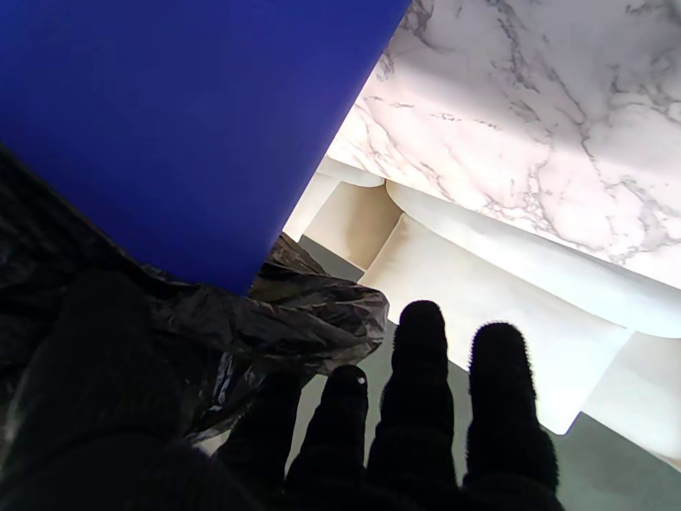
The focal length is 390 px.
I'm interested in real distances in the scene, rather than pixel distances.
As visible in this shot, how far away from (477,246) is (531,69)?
324mm

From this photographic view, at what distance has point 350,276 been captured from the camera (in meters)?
0.579

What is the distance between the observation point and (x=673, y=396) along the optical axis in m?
0.426

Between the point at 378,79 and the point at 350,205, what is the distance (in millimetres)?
315

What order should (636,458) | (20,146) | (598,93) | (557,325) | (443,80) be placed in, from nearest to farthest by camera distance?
(20,146) → (598,93) → (443,80) → (636,458) → (557,325)

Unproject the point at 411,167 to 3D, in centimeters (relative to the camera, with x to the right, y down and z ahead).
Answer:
(7.2, -9.0, 41.0)

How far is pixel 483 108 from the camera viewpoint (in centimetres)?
27.6

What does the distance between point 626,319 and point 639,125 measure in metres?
0.321

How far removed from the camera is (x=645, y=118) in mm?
215

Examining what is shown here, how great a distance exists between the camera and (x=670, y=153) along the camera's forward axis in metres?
0.224

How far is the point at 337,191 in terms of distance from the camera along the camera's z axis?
63.9 cm

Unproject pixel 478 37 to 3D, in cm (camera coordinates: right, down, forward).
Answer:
(7.6, -12.2, 22.7)

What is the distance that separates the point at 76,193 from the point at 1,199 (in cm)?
1.6

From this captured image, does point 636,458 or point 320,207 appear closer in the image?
point 636,458

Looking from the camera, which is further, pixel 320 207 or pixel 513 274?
pixel 320 207

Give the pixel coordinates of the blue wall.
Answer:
(150,120)

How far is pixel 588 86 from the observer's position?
0.216 meters

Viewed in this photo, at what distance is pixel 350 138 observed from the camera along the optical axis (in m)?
0.433
